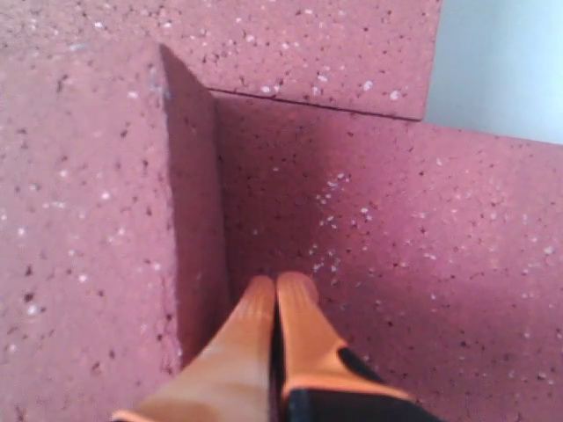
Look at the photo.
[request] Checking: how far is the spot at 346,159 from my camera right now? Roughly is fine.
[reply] 0.15 m
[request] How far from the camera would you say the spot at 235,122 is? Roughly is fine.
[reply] 0.15 m
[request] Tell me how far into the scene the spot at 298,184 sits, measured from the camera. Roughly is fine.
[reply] 0.15 m
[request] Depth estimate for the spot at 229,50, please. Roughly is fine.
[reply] 0.15 m
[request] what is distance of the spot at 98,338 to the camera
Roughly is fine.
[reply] 0.10 m
